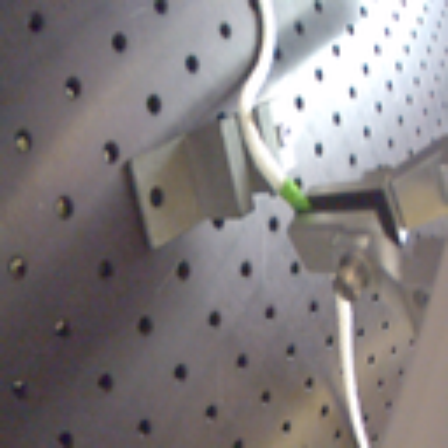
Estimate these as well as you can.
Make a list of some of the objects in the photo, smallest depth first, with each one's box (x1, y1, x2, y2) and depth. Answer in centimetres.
- white cable: [238, 0, 287, 192], 14.5 cm
- metal bracket: [130, 116, 270, 248], 15.4 cm
- perforated metal panel: [0, 0, 448, 448], 17.2 cm

